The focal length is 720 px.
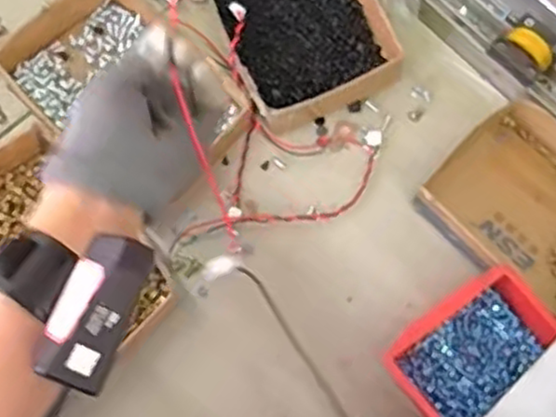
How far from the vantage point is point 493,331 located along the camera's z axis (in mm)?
648

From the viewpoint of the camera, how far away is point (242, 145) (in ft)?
2.29

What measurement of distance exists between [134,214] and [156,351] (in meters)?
0.27

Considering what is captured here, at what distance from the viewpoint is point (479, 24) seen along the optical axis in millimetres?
713

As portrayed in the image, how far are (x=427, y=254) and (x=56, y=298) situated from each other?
407 millimetres

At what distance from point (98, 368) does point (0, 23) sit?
0.51 metres

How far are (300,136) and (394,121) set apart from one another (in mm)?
94

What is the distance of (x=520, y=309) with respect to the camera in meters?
0.61

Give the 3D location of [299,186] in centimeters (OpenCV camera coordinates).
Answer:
(2.0, -2.3, 68.8)

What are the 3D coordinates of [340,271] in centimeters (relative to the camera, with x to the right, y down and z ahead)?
(5.7, 5.6, 66.7)

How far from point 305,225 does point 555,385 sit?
9.76 inches

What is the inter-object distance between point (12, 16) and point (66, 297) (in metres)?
0.52

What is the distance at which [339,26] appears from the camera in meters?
0.71

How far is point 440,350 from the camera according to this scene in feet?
2.10

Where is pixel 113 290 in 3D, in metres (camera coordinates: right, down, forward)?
(-0.076, 0.037, 0.331)

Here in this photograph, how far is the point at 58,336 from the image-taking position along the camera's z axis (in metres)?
0.33

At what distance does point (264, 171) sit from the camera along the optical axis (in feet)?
2.27

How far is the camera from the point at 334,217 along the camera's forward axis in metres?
0.68
